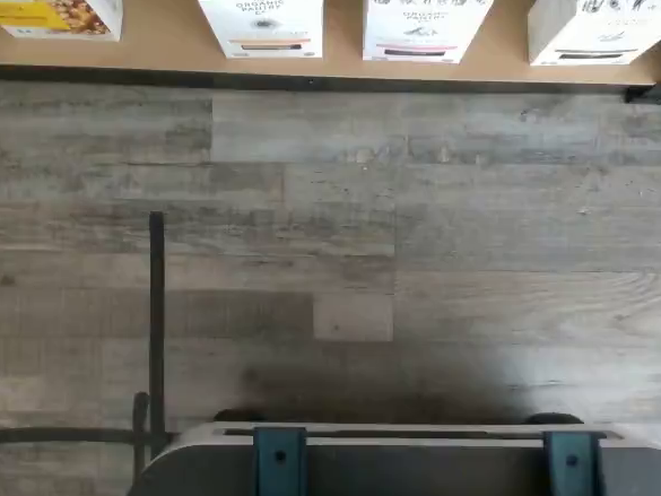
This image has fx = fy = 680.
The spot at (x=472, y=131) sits 92 cm from the camera.
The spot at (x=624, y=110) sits 91 cm from the camera.
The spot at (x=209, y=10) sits 70 cm from the camera.
